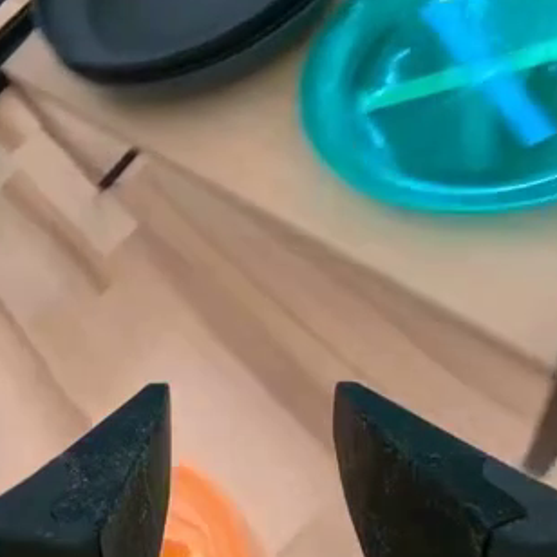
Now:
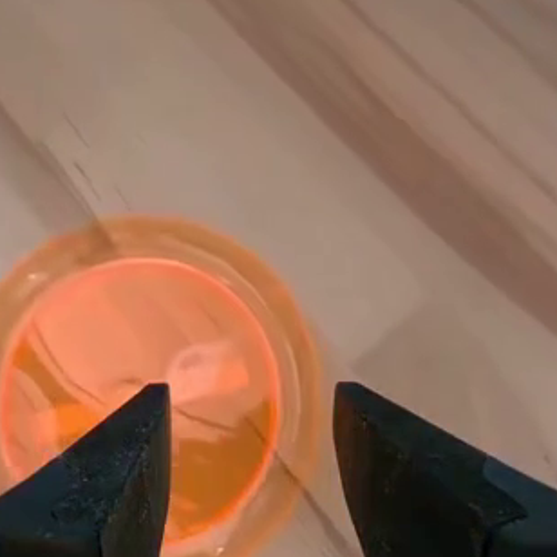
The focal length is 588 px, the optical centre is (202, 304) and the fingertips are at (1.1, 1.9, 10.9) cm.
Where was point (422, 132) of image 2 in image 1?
[319, 381]
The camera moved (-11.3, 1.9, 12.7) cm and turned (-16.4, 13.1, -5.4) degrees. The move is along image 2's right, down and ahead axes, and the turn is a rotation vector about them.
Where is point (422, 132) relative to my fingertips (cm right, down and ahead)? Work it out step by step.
Match in image 1: (319, 381)
Lens distortion: small
Without the rotation = (319, 381) rotated by (16.4, -13.1, 5.4) degrees = (183, 215)
Parallax in x = 183 - 422 = -239 px
Pixels from centre = 183 - 202 = -19 px
Depth = (focal length * move right - pixels from centre * move ahead) / parallax = (588 * (-11.3) - (-19) * 12.7) / (-239) = (-6644.4 - (-241.3)) / (-239) = -6403.1 / (-239) = 26.8 cm
Right of the camera = (x - centre x) * depth / focal length = (422 - 202) * 26.8 / 588 = 10.0 cm
Down from the camera = (y - centre y) * depth / focal length = (132 - 304) * 26.8 / 588 = -7.8 cm
Offset = (right, down, depth) - fingertips = (10.0, -7.8, 26.8) - (1.1, 1.9, 10.9) = (8.9, -9.7, 15.9) cm
Between the fingers? no
